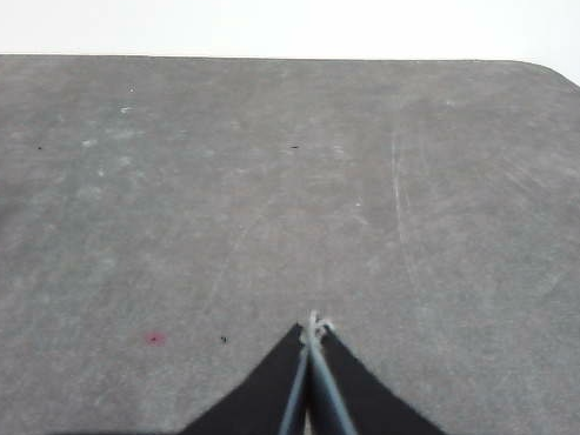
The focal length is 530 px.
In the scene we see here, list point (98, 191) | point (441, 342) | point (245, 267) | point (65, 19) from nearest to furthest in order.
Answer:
1. point (441, 342)
2. point (245, 267)
3. point (98, 191)
4. point (65, 19)

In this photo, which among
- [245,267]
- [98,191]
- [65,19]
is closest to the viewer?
[245,267]

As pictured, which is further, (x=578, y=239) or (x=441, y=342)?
(x=578, y=239)

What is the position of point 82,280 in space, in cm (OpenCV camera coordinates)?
(-12.7, 3.9, 33.2)

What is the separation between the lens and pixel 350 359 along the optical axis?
10.8 centimetres

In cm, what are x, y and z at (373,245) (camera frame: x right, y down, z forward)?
(5.9, 2.0, 37.2)

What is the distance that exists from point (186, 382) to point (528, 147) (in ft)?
1.35

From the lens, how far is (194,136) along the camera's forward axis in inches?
20.43

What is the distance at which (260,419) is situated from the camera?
0.272 ft

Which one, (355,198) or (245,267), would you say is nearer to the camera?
(245,267)

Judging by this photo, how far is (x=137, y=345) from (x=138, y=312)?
26mm

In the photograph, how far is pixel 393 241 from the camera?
0.38 meters

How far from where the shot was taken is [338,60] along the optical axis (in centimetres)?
76.1

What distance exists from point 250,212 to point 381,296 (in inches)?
5.11

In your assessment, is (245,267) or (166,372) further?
(245,267)

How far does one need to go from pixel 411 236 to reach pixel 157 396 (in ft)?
0.68

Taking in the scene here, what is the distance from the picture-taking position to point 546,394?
26.3 centimetres

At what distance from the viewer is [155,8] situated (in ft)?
2.26

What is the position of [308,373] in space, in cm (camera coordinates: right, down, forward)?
(0.4, 3.3, 11.0)

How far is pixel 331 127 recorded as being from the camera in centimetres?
54.9

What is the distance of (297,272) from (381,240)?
73mm

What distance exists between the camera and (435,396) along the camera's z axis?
0.857 feet

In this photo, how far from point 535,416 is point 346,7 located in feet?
1.87
